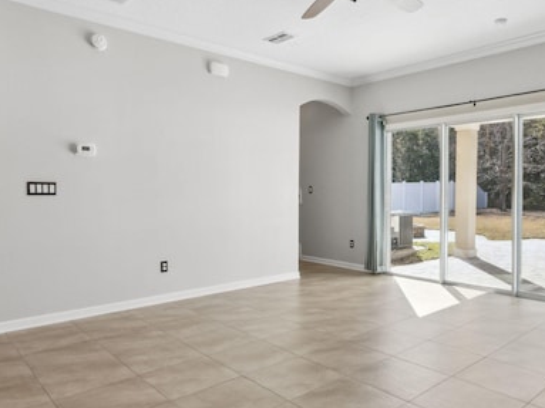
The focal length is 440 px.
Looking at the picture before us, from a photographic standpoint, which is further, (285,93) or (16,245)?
(285,93)

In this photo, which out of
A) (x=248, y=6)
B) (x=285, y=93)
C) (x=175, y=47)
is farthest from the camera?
(x=285, y=93)

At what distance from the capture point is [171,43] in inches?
200

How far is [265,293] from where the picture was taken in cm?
536

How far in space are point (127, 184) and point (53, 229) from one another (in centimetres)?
80

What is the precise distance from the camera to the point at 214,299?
203 inches

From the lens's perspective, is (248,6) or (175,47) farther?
(175,47)

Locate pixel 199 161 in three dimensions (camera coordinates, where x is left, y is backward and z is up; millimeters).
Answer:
(810, -5328, 498)

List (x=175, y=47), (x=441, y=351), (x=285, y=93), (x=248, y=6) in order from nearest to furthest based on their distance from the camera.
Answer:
1. (x=441, y=351)
2. (x=248, y=6)
3. (x=175, y=47)
4. (x=285, y=93)

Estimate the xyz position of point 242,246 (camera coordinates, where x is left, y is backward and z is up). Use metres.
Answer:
(0.35, -5.70, -0.54)

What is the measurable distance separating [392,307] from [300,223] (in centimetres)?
356

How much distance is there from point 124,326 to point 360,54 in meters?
4.05

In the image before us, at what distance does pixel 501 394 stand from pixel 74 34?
4682mm

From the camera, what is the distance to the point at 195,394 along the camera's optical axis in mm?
2786

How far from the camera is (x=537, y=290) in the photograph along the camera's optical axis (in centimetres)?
468

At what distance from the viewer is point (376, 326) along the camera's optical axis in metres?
3.96

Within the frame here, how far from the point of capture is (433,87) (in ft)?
18.6

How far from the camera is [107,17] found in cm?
461

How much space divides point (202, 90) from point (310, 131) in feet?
9.13

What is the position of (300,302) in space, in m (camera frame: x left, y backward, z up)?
(-0.34, -4.92, -1.09)

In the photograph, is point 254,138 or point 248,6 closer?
point 248,6

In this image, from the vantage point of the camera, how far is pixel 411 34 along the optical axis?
4691 mm

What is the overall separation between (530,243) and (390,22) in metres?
2.94
